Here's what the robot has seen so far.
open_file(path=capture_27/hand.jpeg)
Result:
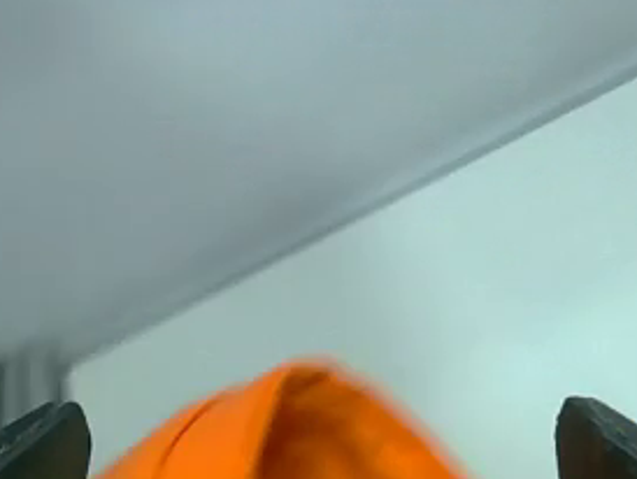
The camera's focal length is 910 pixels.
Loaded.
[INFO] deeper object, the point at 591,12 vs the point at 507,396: The point at 591,12
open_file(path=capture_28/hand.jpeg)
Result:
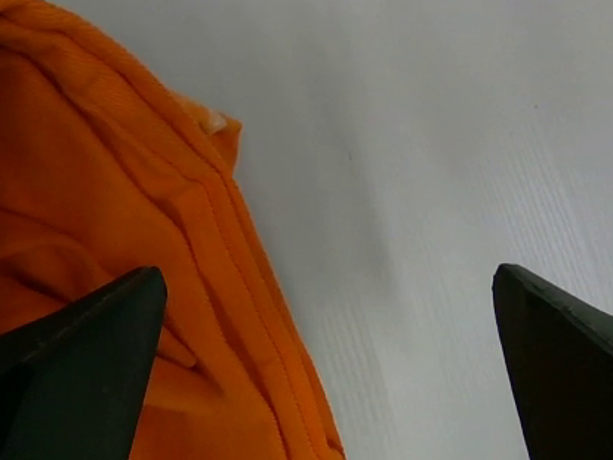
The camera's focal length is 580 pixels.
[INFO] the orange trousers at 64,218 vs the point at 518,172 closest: The orange trousers at 64,218
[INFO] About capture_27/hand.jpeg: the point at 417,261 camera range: 28 inches
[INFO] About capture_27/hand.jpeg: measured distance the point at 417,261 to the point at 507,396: 6 inches
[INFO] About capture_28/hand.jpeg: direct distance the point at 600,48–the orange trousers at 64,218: 16 inches
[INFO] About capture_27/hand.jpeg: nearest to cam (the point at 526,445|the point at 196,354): The point at 526,445
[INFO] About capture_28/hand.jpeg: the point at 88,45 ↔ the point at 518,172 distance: 13 inches
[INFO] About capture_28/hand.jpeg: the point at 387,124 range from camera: 17 inches
